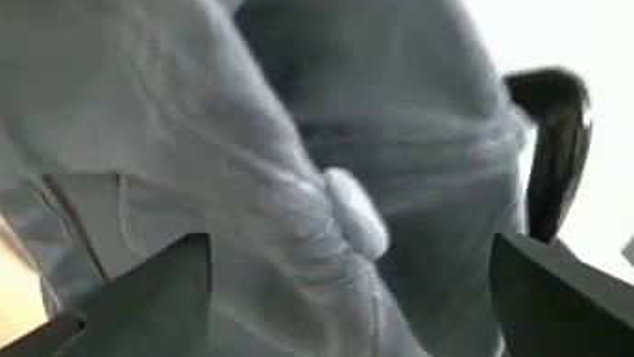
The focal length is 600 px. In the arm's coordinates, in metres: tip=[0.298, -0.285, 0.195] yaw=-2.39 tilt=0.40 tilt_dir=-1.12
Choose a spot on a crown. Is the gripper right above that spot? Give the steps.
Crown: at (165, 97)
Where the gripper would land: (361, 254)
Offset right in the image ~ -0.033 m
Offset up in the image ~ 0.027 m
Image right, in the arm's axes = (cos(yaw), sin(yaw)) = (cos(-2.39), sin(-2.39)) = (-0.731, -0.683)
Image up, in the arm's axes = (-sin(yaw), cos(yaw)) = (0.683, -0.731)
Move = offset right * image right + offset up * image up = -0.033 * (-0.731, -0.683) + 0.027 * (0.683, -0.731) = (0.043, 0.003) m
Target = tip + move = (0.298, -0.285) + (0.043, 0.003) = (0.341, -0.282) m
Distance to move = sqrt(0.043**2 + 0.003**2) = 0.043 m
Lined up (within 0.02 m)? 0.043 >= 0.02, so no
